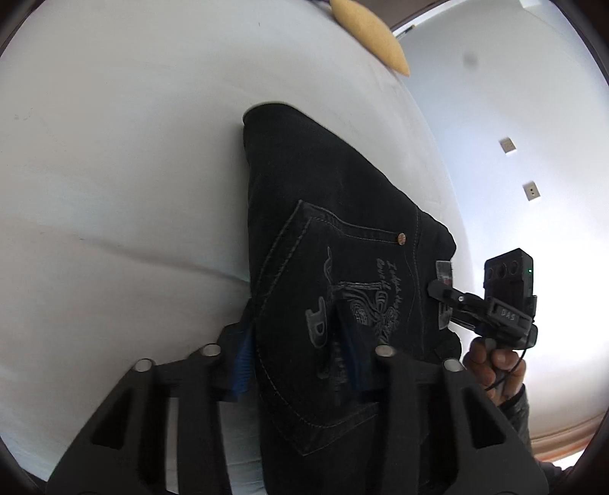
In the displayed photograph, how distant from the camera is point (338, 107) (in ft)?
0.934

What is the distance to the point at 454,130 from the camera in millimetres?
1295

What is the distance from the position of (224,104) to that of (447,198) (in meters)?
0.581

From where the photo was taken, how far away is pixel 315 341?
0.106m

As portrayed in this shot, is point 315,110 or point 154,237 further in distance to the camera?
point 315,110

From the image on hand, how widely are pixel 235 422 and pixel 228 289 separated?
7.8 cm

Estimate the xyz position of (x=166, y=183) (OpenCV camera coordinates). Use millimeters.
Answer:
(-76, -36, 118)

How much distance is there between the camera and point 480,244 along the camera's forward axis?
1.075m

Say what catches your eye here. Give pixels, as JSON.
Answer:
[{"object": "pants", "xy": [335, 213]}]

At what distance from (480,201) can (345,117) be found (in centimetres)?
133.2

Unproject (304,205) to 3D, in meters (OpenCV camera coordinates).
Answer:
(0.003, -0.022, 0.127)

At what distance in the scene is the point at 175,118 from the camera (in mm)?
130

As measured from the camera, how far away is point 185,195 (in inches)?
4.90

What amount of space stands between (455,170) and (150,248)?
1705 millimetres

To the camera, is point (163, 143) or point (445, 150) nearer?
point (163, 143)

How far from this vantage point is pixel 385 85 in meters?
0.559

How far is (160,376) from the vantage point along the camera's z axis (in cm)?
6.3

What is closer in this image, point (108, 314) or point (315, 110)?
point (108, 314)
